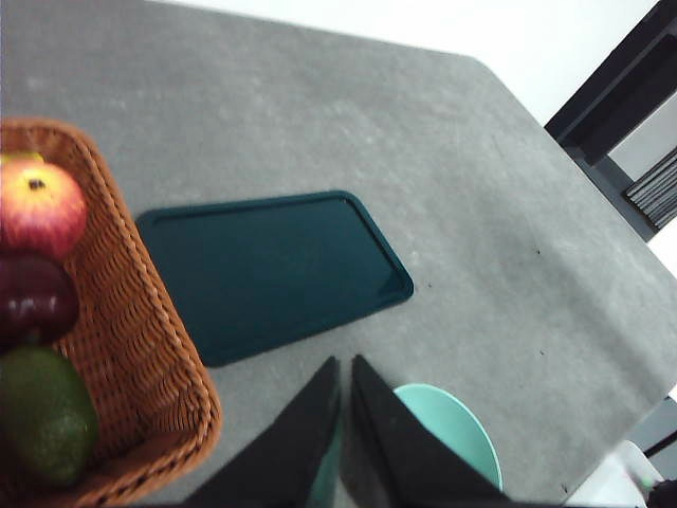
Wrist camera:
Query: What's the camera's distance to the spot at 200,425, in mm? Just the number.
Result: 293
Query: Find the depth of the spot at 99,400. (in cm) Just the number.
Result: 32.7
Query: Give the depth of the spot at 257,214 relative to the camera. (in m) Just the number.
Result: 0.506
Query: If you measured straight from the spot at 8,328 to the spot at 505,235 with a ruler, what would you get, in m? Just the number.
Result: 0.621
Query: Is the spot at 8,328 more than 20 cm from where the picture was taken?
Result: yes
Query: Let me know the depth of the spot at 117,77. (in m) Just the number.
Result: 0.537
